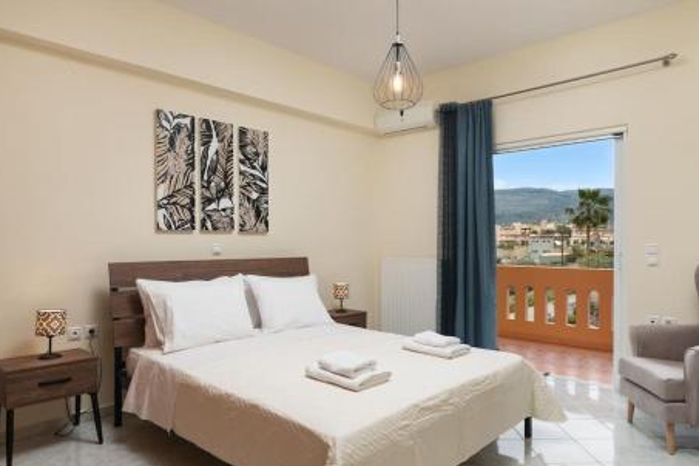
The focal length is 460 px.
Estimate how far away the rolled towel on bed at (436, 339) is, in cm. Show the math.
Endpoints: (413, 335), (460, 344)
Actual span ≈ 28.7 cm
Span in the image = sqrt((460 - 413)^2 + (344 - 335)^2) = 48 px
Distance = focal length * actual span / span in the image = 460 * 28.7 / 48 = 275.0 cm
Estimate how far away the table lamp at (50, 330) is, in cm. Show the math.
Endpoints: (51, 309), (49, 359)
Actual span ≈ 28.6 cm
Span in the image = sqrt((51 - 49)^2 + (359 - 309)^2) = 50 px
Distance = focal length * actual span / span in the image = 460 * 28.6 / 50 = 263.1 cm
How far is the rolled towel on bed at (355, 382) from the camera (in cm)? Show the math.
Endpoints: (304, 371), (390, 378)
Actual span ≈ 39.9 cm
Span in the image = sqrt((390 - 304)^2 + (378 - 371)^2) = 86 px
Distance = focal length * actual span / span in the image = 460 * 39.9 / 86 = 213.4 cm
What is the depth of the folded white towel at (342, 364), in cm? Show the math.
Endpoints: (320, 357), (372, 369)
Actual span ≈ 25.2 cm
Span in the image = sqrt((372 - 320)^2 + (369 - 357)^2) = 53 px
Distance = focal length * actual span / span in the image = 460 * 25.2 / 53 = 218.7 cm
